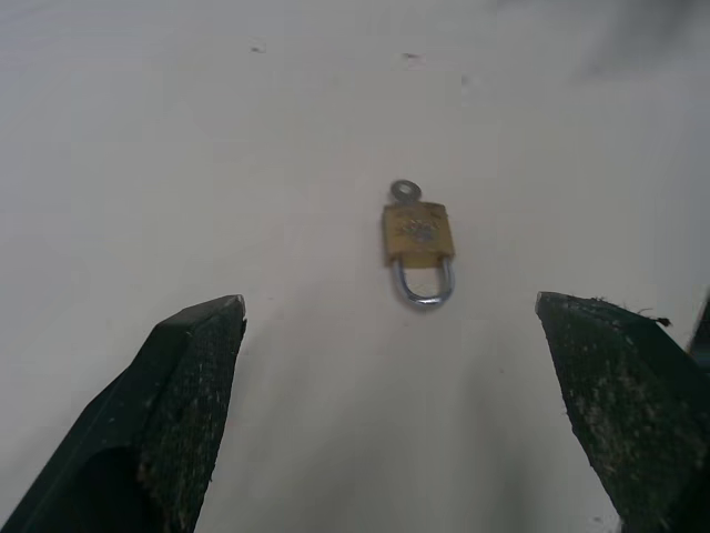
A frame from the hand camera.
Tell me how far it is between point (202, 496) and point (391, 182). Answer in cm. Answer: 13.2 centimetres
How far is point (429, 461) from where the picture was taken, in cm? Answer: 11.9 centimetres
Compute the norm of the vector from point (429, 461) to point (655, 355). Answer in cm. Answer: 7.0 centimetres
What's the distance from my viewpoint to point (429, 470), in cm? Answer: 11.8 centimetres
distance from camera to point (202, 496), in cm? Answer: 7.6 centimetres
